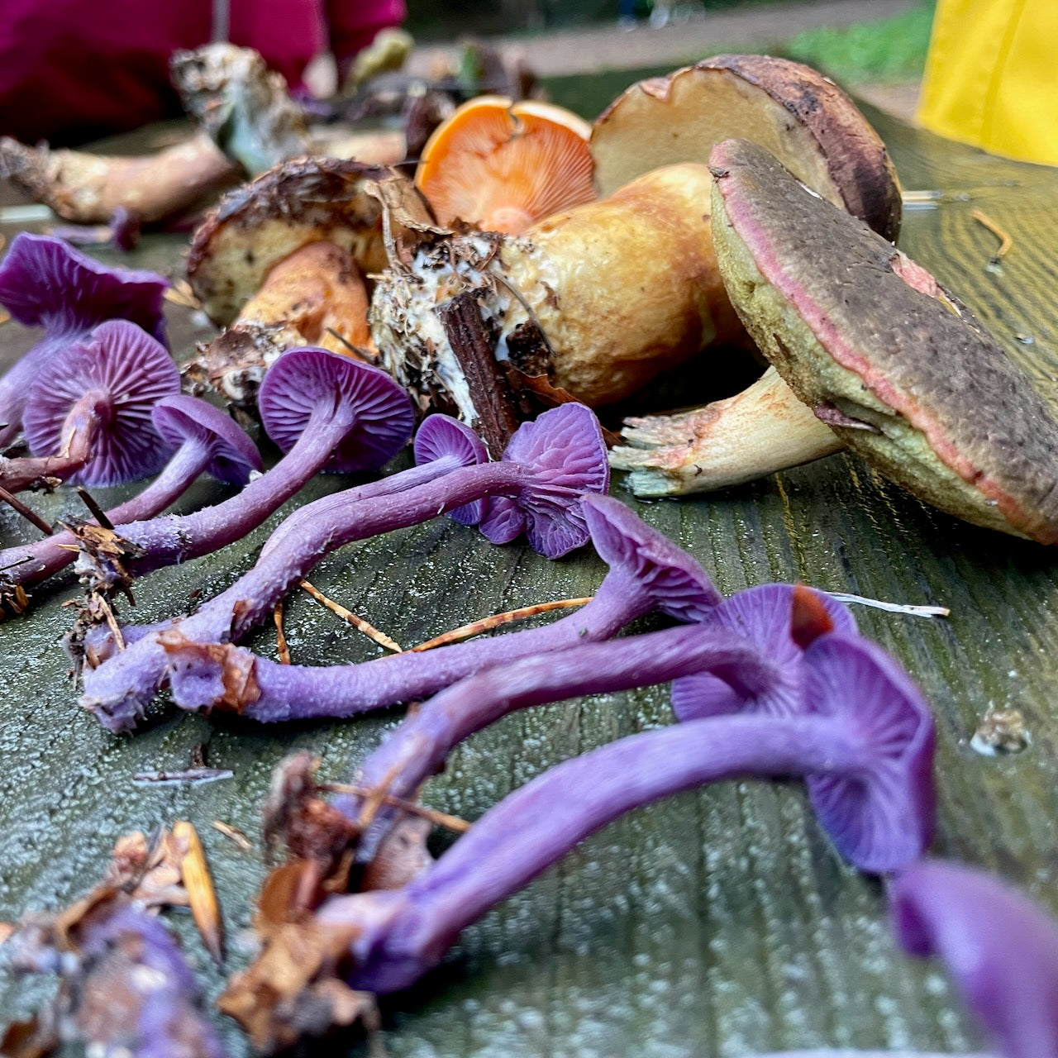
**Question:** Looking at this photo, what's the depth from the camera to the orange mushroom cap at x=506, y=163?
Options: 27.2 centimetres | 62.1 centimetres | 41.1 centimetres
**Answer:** 27.2 centimetres

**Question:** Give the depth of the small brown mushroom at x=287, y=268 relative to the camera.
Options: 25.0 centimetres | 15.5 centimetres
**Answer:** 25.0 centimetres

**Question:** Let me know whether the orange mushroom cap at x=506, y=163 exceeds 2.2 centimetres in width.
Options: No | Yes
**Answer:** Yes

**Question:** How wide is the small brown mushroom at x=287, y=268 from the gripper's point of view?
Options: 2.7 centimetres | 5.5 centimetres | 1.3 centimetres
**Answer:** 5.5 centimetres

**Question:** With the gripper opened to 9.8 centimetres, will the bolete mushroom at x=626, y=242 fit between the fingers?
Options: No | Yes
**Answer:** Yes

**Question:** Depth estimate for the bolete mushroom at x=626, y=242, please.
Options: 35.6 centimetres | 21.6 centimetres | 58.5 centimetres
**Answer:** 21.6 centimetres

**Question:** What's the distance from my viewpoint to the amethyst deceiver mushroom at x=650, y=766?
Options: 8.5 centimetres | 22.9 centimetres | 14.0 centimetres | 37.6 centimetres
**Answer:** 14.0 centimetres

